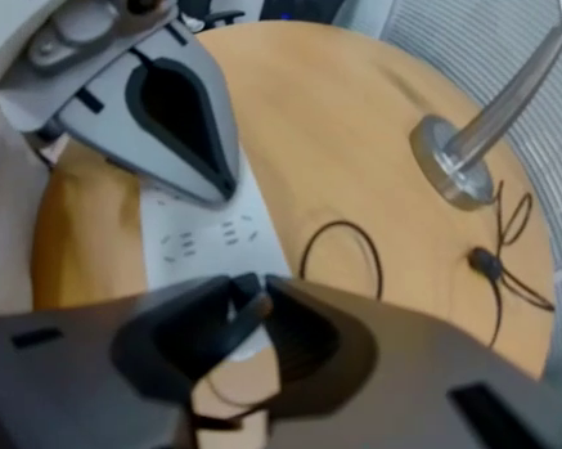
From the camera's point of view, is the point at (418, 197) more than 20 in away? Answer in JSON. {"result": false}
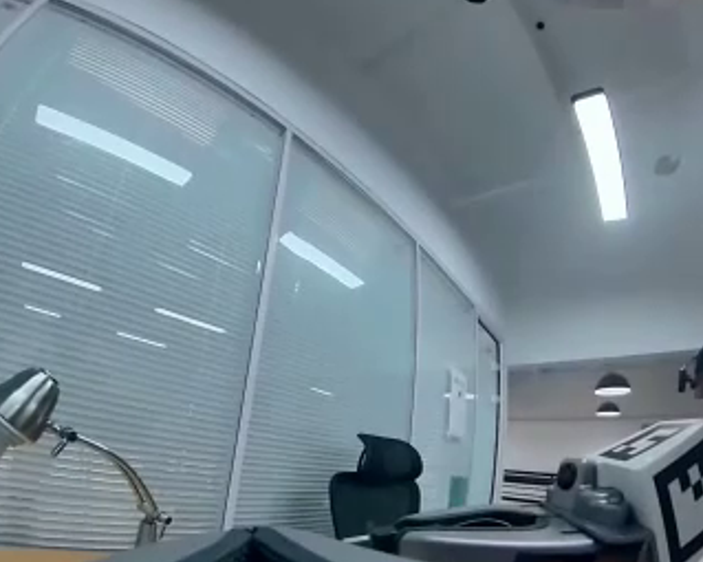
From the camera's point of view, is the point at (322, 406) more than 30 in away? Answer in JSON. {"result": true}
